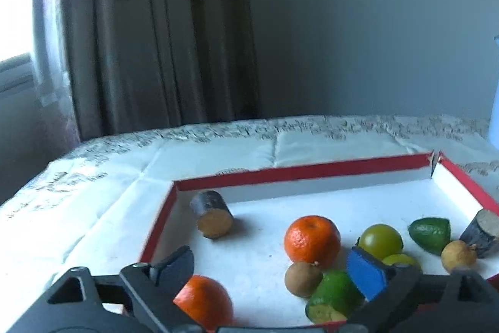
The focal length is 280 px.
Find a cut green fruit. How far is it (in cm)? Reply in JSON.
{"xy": [430, 232], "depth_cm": 21.0}
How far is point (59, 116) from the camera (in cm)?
57.7
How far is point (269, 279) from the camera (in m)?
0.211
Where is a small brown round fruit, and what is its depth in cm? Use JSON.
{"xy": [303, 277], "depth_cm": 18.3}
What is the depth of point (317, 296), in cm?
16.0
